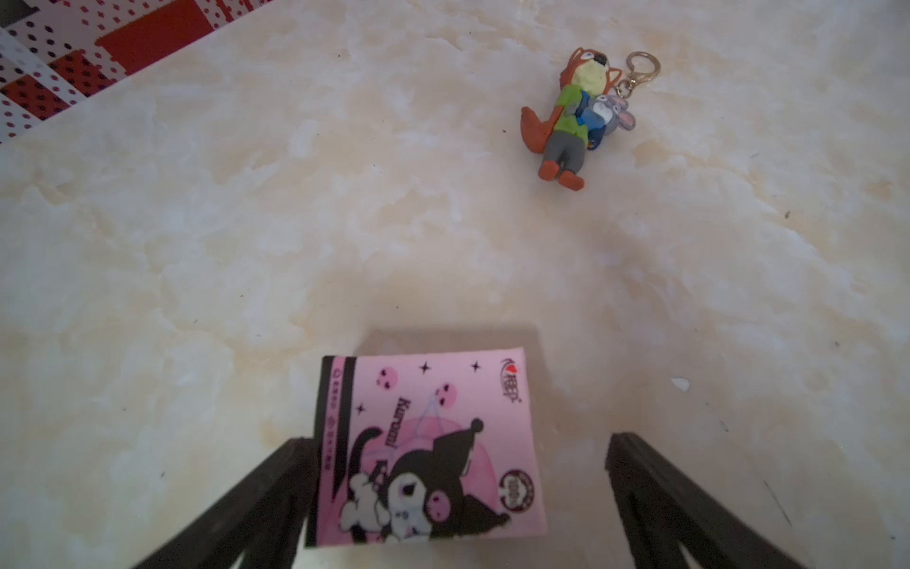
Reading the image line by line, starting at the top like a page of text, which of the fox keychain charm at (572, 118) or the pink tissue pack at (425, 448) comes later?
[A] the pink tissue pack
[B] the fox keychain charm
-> A
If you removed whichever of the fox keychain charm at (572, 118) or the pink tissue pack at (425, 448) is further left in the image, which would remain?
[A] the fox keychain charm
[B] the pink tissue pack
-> A
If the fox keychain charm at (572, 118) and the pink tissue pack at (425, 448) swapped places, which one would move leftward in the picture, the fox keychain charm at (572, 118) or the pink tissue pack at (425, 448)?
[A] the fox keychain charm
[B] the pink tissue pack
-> A
